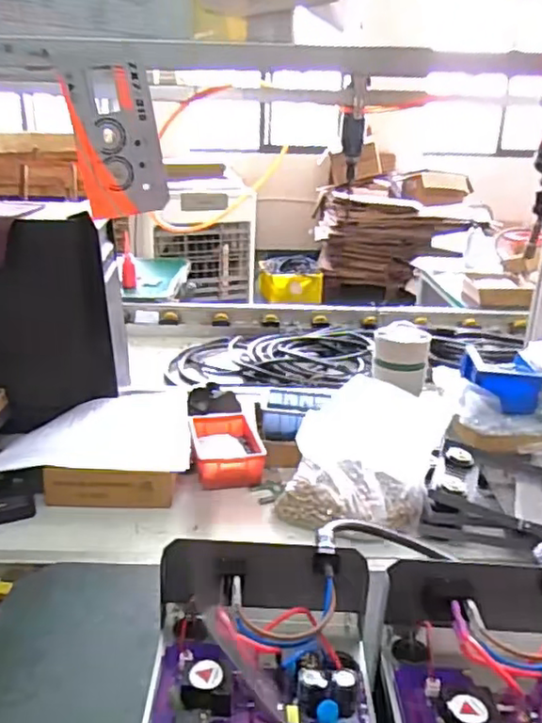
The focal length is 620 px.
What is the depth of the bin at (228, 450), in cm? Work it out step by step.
Edge pixels: (228, 413), (228, 488)
Actual size ≈ 11.4 cm
Apparent size = 488 - 413 = 75 px
Depth = focal length · actual size / apparent size = 620 · 11.4 / 75 = 94.2 cm
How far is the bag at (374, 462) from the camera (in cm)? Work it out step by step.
Edge pixels: (360, 375), (311, 529)
Actual size ≈ 20.7 cm
Apparent size = √((360 - 311)² + (529 - 375)²) = 162 px
Depth = focal length · actual size / apparent size = 620 · 20.7 / 162 = 79.2 cm
